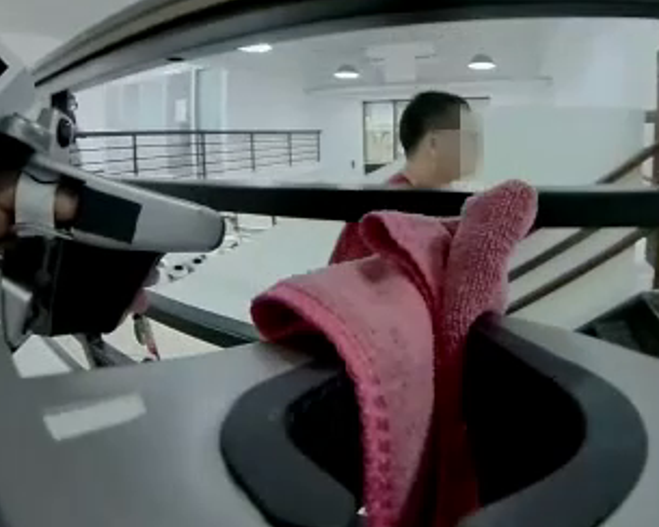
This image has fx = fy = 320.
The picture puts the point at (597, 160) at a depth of 1.041 meters.
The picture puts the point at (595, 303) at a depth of 1.252 meters.
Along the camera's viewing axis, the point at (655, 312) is 0.928 meters out.
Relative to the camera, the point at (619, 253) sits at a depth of 1.115 meters.
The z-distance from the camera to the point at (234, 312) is 2.500 meters.
